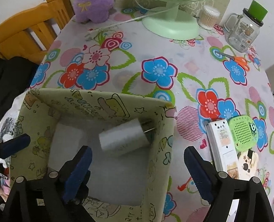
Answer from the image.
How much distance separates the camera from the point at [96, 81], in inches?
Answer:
9.9 inches
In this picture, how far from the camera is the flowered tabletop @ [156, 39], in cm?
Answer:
29.2 centimeters
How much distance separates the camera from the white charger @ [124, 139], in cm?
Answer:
15.9 centimeters
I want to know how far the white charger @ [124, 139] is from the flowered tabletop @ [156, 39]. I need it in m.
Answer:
0.260 meters
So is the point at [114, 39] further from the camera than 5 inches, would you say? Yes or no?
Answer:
Yes
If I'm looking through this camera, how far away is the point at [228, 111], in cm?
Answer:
22.7 centimeters
